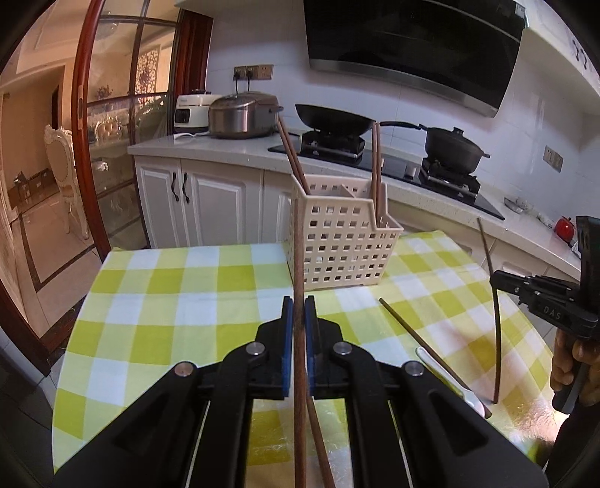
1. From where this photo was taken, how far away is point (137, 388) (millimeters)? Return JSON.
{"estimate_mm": 168}
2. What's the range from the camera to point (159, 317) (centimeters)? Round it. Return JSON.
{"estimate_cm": 25}
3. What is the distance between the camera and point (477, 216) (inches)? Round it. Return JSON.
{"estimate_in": 19}
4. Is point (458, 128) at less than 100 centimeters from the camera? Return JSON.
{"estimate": true}
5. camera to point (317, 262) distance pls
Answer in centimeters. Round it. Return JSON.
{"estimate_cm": 30}
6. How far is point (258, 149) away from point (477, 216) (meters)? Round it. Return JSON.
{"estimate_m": 0.69}
